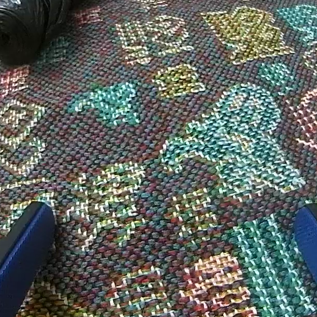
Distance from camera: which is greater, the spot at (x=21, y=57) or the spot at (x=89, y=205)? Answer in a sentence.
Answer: In terms of distance to the camera, between the spot at (x=21, y=57) and the spot at (x=89, y=205) the larger belongs to the spot at (x=21, y=57).
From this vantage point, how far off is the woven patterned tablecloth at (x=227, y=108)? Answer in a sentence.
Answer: Looking through the camera, the woven patterned tablecloth at (x=227, y=108) is about 14.3cm away.
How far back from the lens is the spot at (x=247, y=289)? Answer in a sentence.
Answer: The spot at (x=247, y=289) lies at roughly 10.2cm from the camera.
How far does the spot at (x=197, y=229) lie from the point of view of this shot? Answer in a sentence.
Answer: The photo places the spot at (x=197, y=229) at a depth of 11.5cm.
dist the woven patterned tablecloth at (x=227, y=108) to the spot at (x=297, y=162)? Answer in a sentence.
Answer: As the crow flies, the woven patterned tablecloth at (x=227, y=108) to the spot at (x=297, y=162) is 4.0cm.
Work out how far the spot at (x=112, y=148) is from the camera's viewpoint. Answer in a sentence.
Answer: The photo places the spot at (x=112, y=148) at a depth of 13.5cm.
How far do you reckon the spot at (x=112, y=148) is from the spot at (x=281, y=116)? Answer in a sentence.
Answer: From the spot at (x=112, y=148) to the spot at (x=281, y=116) it is 7.8cm.
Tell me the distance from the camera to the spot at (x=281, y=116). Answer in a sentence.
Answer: The spot at (x=281, y=116) lies at roughly 13.9cm from the camera.
